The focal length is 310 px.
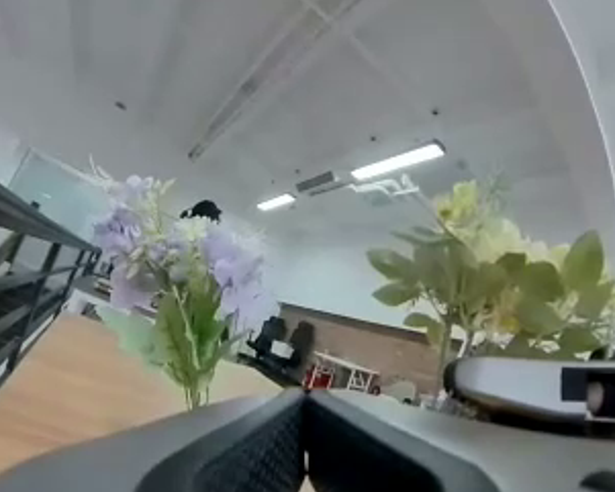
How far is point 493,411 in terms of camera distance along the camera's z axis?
0.159 metres

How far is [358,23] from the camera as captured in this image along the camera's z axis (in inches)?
86.41

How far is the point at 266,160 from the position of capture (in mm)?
4725

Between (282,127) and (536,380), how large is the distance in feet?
13.290

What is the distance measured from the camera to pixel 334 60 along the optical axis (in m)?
2.632

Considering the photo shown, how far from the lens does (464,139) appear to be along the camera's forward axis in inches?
117.10

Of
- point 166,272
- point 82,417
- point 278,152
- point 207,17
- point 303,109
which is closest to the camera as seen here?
point 166,272

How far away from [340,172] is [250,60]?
5.198ft

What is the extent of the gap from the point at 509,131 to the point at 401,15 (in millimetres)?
1539

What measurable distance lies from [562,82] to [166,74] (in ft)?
13.196

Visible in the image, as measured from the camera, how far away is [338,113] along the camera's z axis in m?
3.305

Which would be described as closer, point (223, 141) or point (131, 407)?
point (131, 407)

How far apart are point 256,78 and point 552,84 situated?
2.888 m

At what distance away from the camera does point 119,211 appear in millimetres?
168

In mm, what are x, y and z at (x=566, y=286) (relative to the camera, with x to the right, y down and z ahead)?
(202, 32, 201)

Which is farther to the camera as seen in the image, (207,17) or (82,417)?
(207,17)

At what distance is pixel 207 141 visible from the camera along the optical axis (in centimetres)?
451.8

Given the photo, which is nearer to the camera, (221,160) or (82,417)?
(82,417)

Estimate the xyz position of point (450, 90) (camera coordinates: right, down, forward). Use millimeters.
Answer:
(1312, -1408, 2506)

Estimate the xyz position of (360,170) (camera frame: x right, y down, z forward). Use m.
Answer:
(0.582, -0.823, 3.284)

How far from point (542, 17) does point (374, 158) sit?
310.8 cm

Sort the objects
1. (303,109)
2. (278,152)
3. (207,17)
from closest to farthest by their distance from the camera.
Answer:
(207,17) < (303,109) < (278,152)

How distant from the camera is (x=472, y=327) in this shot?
0.225 meters
